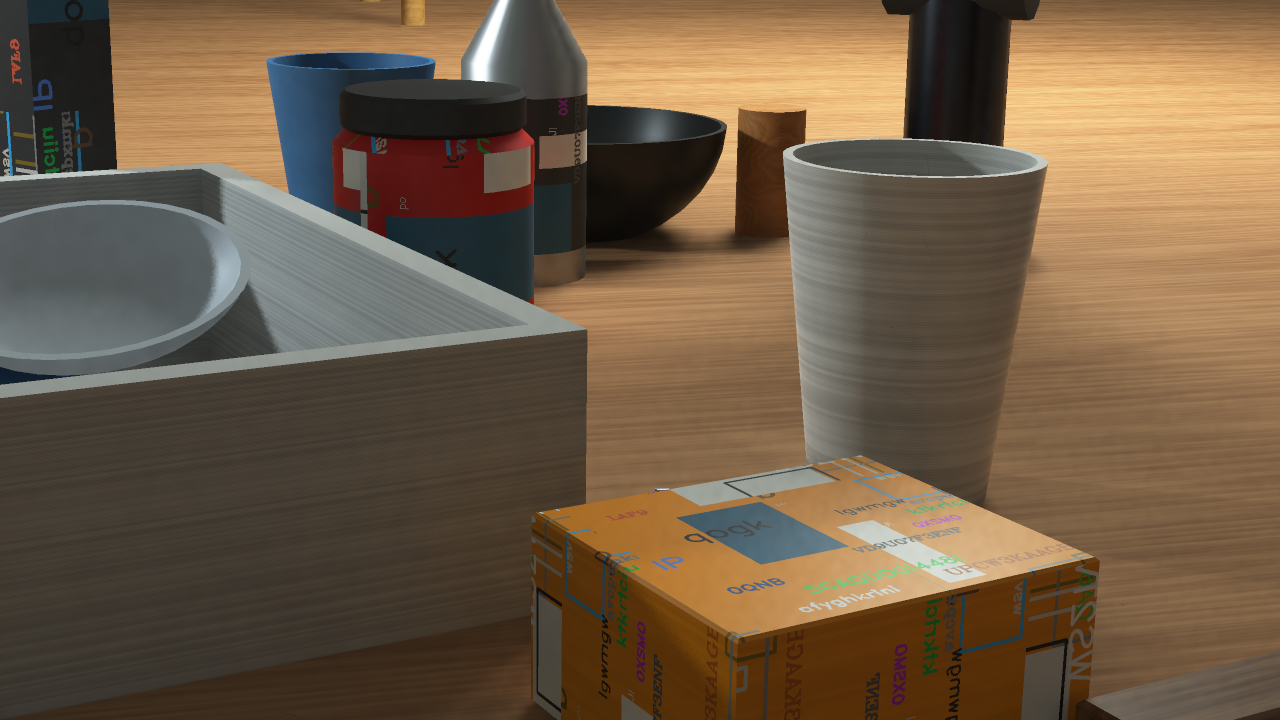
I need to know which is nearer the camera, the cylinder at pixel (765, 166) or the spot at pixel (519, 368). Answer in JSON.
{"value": "spot at pixel (519, 368)"}
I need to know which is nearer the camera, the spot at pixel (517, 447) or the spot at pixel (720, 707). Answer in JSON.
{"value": "spot at pixel (720, 707)"}
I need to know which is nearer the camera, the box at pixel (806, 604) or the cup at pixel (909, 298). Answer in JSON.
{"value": "box"}
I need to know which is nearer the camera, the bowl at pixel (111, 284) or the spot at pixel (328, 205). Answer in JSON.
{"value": "bowl at pixel (111, 284)"}
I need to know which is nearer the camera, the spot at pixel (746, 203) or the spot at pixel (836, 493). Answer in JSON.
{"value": "spot at pixel (836, 493)"}
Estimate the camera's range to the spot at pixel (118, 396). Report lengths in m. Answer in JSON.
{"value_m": 0.429}
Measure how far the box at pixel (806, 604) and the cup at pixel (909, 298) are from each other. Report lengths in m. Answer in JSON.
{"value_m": 0.185}
